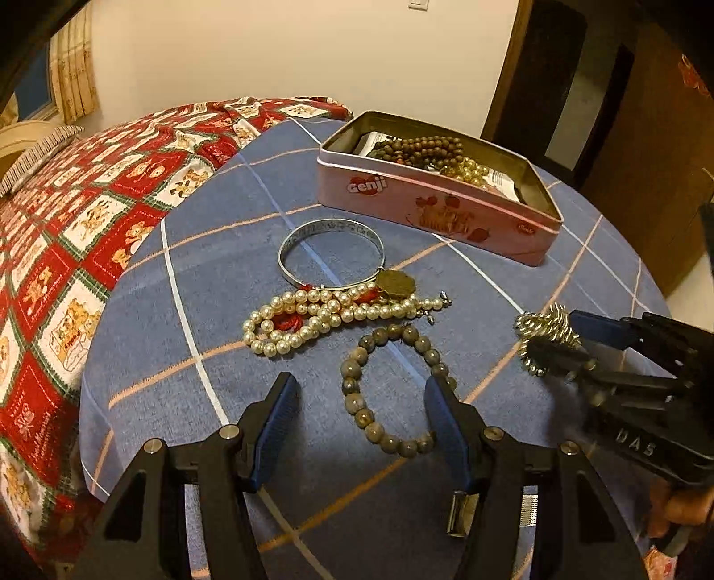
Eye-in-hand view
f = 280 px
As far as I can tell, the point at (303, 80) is one thousand fifty-one millimetres from the camera.
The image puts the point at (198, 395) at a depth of one hundred four millimetres.
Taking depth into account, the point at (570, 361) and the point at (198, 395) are one hundred seventy-eight millimetres apart.
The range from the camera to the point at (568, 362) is one hundred seven millimetres.
